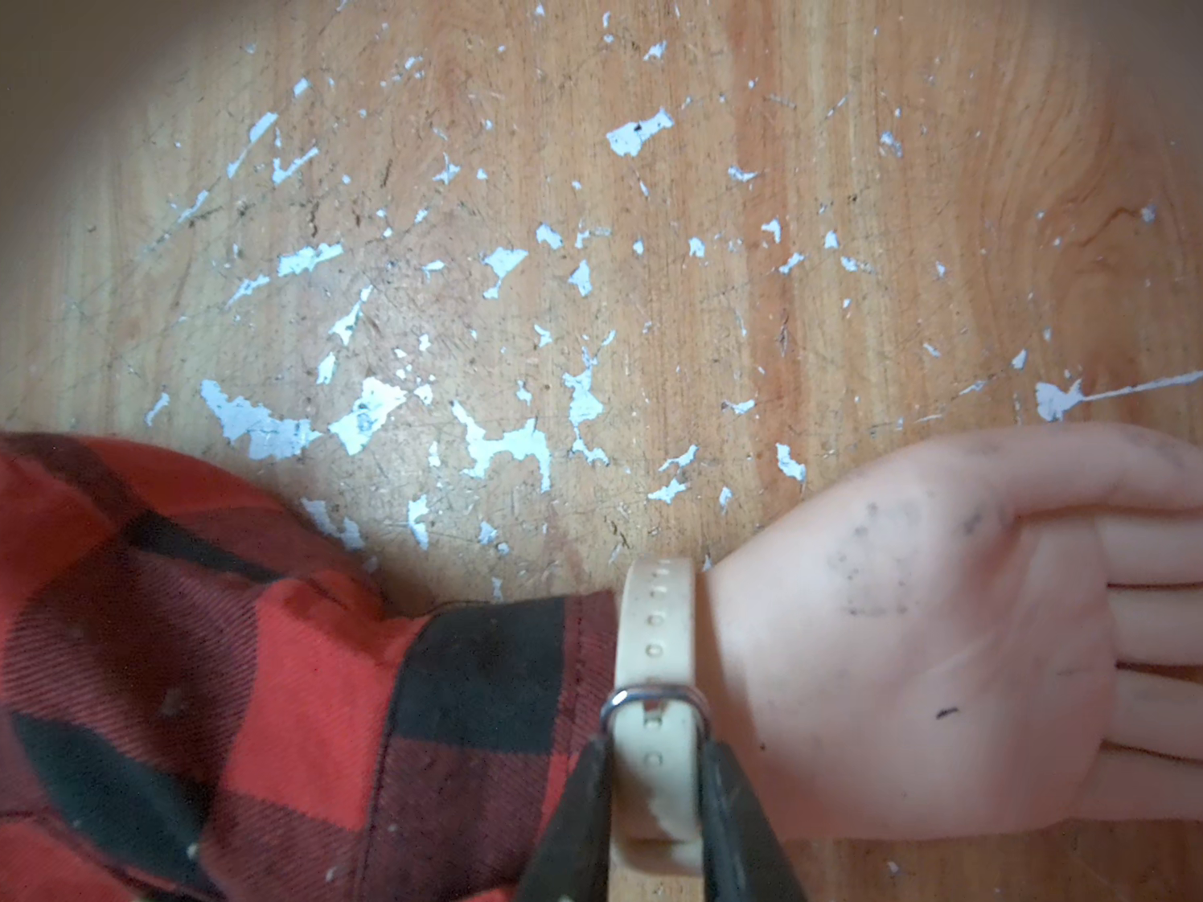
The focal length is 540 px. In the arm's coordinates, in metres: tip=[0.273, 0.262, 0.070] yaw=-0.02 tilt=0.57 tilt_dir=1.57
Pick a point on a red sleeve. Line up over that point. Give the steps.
Red sleeve: pixel (179, 728)
Going straight down, the gripper lands at: (657, 778)
Error right in the image ~ -0.085 m
Error up in the image ~ 0.007 m
Image right, in the arm's axes = (cos(yaw), sin(yaw)) = (cos(-0.02), sin(-0.02)) = (1.000, -0.020)
Image up, in the arm's axes = (-sin(yaw), cos(yaw)) = (0.020, 1.000)
Move = error right * image right + error up * image up = -0.085 * (1.000, -0.020) + 0.007 * (0.020, 1.000) = (-0.085, 0.009) m
Goal = tip + move = (0.273, 0.262) + (-0.085, 0.009) = (0.188, 0.271) m
Length of the move = sqrt((-0.085)**2 + 0.009**2) = 0.085 m
Lined up to begin with (within 0.02 m)? 0.085 >= 0.02, so no
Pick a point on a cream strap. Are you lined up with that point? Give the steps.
Cream strap: pixel (656, 708)
Going straight down, the gripper lands at: (657, 778)
Error right in the image ~ 0.000 m
Error up in the image ~ 0.012 m
Image right, in the arm's axes = (cos(yaw), sin(yaw)) = (cos(-0.02), sin(-0.02)) = (1.000, -0.020)
Image up, in the arm's axes = (-sin(yaw), cos(yaw)) = (0.020, 1.000)
Move = error right * image right + error up * image up = 0.000 * (1.000, -0.020) + 0.012 * (0.020, 1.000) = (0.000, 0.012) m
Goal = tip + move = (0.273, 0.262) + (0.000, 0.012) = (0.273, 0.274) m
Length of the move = sqrt(0.000**2 + 0.012**2) = 0.012 m
Lined up (within 0.02 m)? 0.012 < 0.02, so yes
